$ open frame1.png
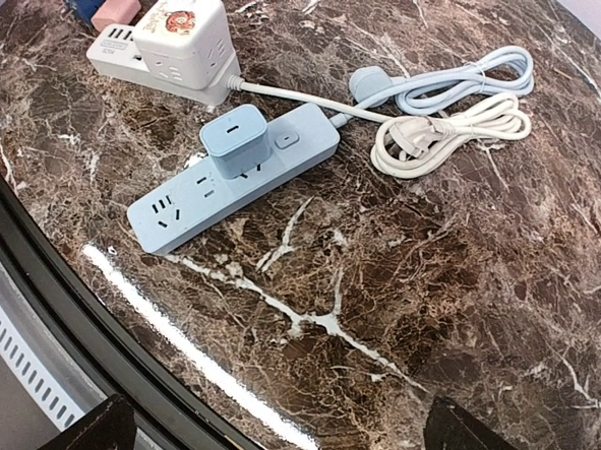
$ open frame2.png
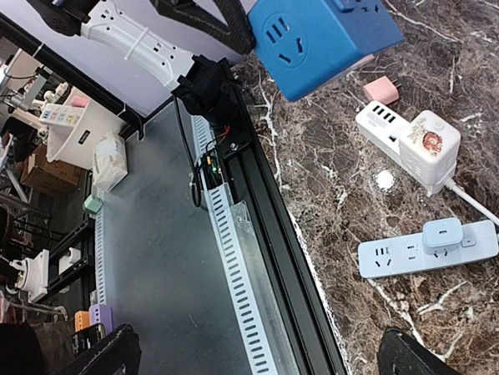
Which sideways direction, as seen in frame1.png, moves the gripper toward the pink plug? left
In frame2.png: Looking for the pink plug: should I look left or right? right
